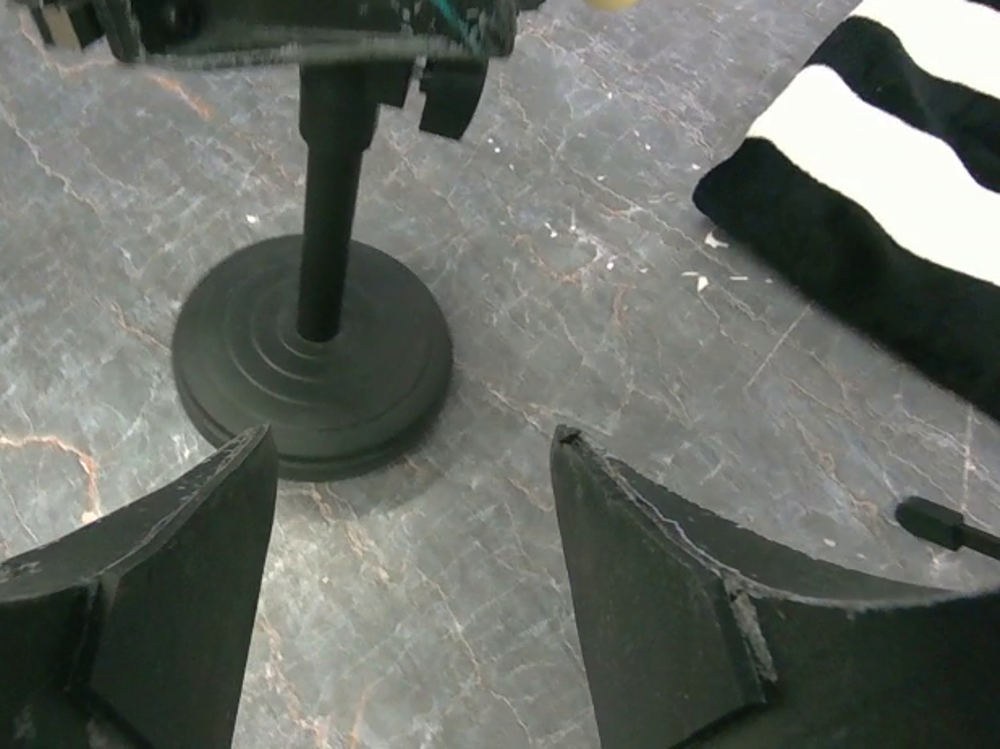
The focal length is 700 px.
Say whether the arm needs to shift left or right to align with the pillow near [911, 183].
Right.

